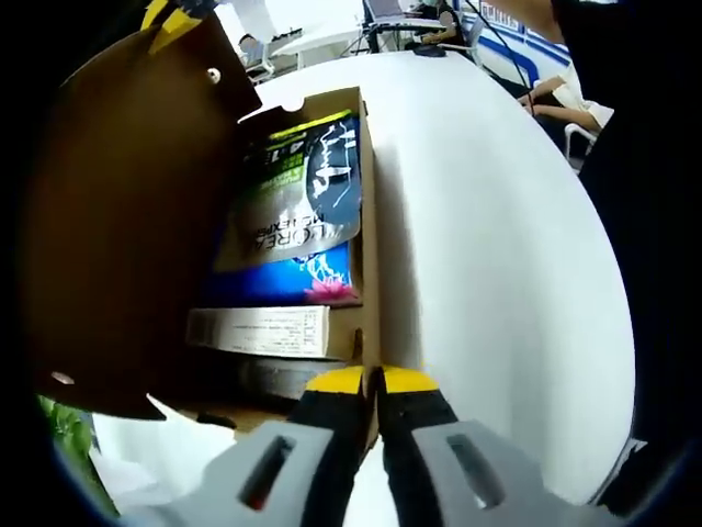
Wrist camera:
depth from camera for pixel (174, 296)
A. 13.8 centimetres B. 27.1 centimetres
A. 13.8 centimetres
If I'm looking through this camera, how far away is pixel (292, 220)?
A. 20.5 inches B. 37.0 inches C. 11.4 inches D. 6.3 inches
D. 6.3 inches
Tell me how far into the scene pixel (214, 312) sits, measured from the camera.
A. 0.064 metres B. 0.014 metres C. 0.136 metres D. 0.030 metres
C. 0.136 metres
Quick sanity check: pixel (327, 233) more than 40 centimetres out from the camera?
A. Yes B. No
B. No
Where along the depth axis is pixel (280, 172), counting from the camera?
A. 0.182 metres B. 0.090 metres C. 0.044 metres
A. 0.182 metres
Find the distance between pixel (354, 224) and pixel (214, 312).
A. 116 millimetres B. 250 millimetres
A. 116 millimetres
